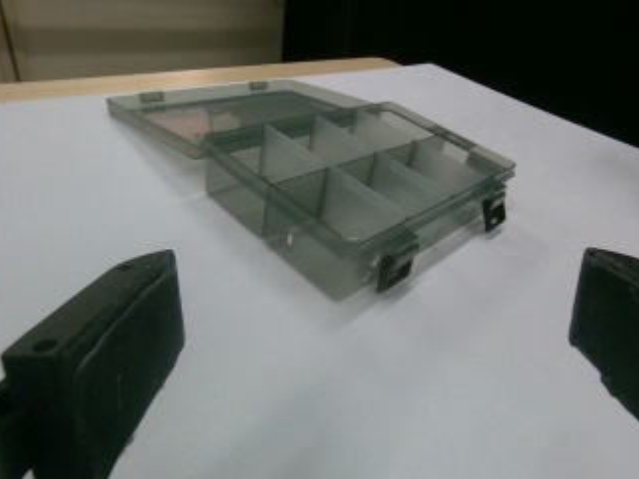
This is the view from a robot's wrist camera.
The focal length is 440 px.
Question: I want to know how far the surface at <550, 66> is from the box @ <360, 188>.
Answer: About 84.8cm, straight-line.

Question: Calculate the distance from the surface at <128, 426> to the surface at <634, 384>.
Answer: Just about 8.6cm.

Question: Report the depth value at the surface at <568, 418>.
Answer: Its depth is about 20.1cm.

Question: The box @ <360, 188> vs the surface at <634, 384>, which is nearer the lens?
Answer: Should be the surface at <634, 384>.

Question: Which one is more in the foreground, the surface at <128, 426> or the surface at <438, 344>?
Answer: The surface at <128, 426> is in front.

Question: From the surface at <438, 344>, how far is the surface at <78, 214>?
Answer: Close to 21.3cm.

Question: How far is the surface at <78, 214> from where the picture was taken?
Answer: It's about 25.1cm away.

